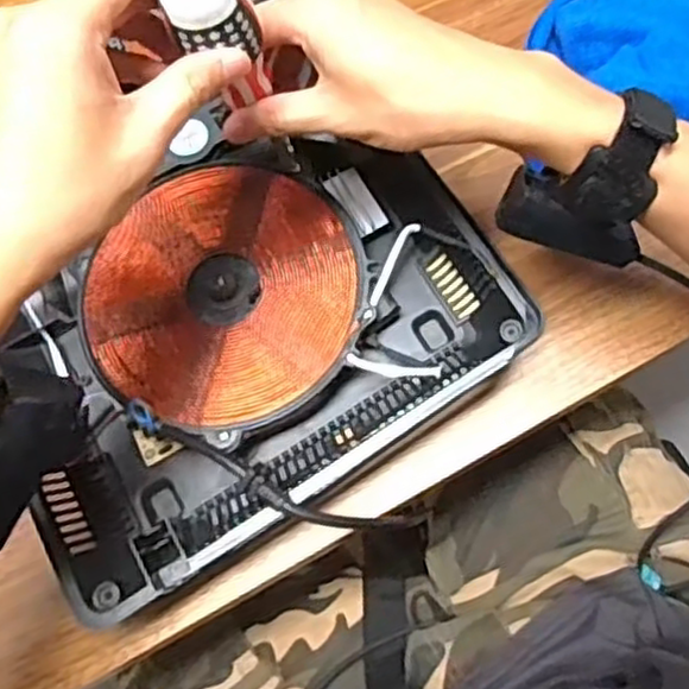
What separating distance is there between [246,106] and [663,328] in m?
0.285

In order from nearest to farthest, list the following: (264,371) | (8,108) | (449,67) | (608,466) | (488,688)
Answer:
(8,108)
(449,67)
(264,371)
(488,688)
(608,466)

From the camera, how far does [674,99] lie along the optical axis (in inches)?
18.64

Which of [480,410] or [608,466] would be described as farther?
[608,466]

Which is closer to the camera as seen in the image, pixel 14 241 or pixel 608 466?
pixel 14 241

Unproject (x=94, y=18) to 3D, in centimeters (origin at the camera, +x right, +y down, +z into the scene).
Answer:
(-8.8, -11.7, 29.4)

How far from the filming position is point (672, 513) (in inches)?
24.70

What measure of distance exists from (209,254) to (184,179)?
5.3cm

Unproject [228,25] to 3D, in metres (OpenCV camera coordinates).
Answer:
(-0.046, -0.128, 0.324)

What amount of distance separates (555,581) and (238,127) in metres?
0.419

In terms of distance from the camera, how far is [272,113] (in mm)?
381

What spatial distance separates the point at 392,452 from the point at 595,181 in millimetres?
218

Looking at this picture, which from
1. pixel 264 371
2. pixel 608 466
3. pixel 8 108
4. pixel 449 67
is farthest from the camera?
pixel 608 466

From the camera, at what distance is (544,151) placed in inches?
13.57

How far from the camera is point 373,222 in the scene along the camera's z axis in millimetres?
498

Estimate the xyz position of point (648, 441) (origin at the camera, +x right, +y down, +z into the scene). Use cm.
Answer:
(26.0, 8.2, 69.1)

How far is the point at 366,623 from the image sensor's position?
0.679 meters

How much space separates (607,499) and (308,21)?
0.448 m

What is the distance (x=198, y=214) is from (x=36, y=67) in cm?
20.6

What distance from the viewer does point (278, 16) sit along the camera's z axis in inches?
14.12

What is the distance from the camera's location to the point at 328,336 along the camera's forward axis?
46.8 centimetres

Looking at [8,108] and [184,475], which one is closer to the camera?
[8,108]

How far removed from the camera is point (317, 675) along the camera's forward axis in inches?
25.81
